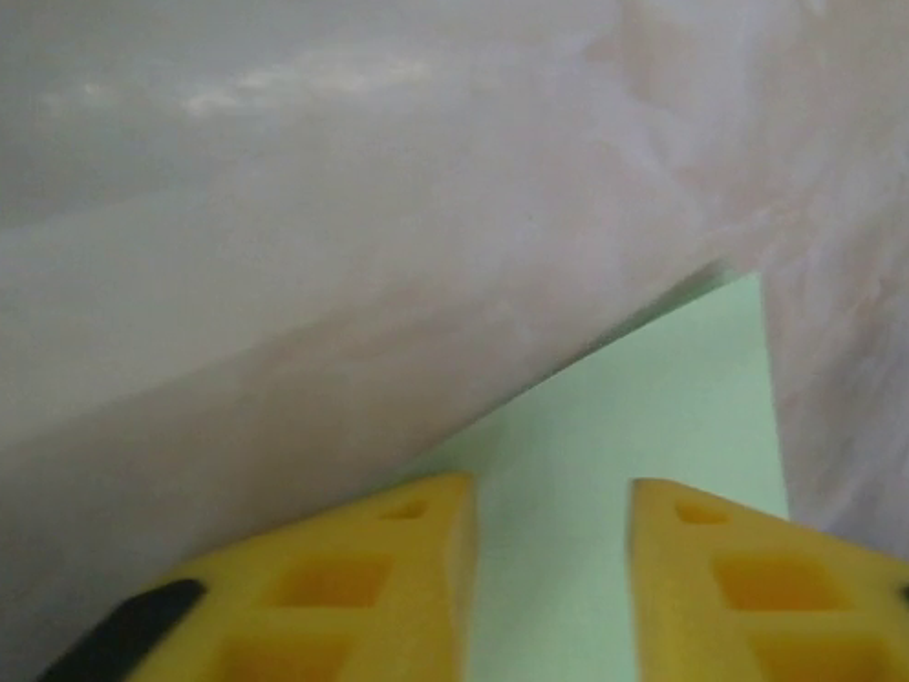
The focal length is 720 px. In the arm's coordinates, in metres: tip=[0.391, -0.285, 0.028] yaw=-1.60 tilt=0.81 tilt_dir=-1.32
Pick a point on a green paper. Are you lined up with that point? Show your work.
Green paper: at (673, 399)
Going straight down, the gripper lands at: (499, 480)
Gap right in the picture ~ 0.040 m
Gap up in the picture ~ -0.001 m
Picture right, in the arm's axes = (cos(yaw), sin(yaw)) = (cos(-1.60), sin(-1.60)) = (-0.029, -1.000)
Picture up, in the arm's axes = (-sin(yaw), cos(yaw)) = (1.000, -0.029)
Move = gap right * picture right + gap up * picture up = 0.040 * (-0.029, -1.000) + (-0.001) * (1.000, -0.029) = (-0.002, -0.040) m
Target = tip + move = (0.391, -0.285) + (-0.002, -0.040) = (0.389, -0.325) m
Distance to move = sqrt((-0.002)**2 + (-0.040)**2) = 0.040 m
Lined up (within 0.02 m)? 0.040 >= 0.02, so no
